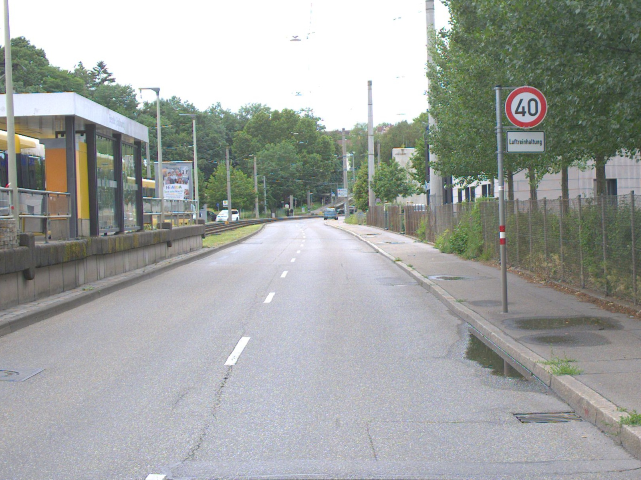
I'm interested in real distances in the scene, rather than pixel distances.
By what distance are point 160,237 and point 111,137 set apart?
237 inches

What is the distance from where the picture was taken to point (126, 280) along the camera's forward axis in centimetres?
2821

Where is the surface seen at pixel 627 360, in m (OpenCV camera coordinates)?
(3.04, 1.18, 13.55)

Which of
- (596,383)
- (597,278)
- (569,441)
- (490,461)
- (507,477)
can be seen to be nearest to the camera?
(507,477)

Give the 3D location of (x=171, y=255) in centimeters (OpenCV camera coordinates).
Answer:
(-419, 42, 3854)

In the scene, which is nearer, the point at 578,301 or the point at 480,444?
the point at 480,444

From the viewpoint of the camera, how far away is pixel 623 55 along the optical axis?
18.2 m

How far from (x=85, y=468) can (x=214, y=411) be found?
104 inches

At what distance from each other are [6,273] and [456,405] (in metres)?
9.21

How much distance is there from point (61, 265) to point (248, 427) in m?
13.0

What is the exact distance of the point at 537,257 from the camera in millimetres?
30472

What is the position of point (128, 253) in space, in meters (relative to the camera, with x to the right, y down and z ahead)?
(-4.29, 0.31, 30.68)

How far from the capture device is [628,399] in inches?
428

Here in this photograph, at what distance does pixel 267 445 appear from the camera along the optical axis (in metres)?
9.61

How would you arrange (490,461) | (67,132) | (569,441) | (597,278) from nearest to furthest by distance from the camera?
(490,461) < (569,441) < (597,278) < (67,132)

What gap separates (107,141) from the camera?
93.8 feet

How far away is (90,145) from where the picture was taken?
90.2ft

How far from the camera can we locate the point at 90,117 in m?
26.2

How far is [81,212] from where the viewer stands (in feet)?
85.5

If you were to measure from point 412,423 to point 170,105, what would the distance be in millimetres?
30854

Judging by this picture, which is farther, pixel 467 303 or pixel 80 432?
pixel 467 303

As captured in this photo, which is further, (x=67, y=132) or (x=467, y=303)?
(x=67, y=132)

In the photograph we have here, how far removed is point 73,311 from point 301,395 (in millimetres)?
9706
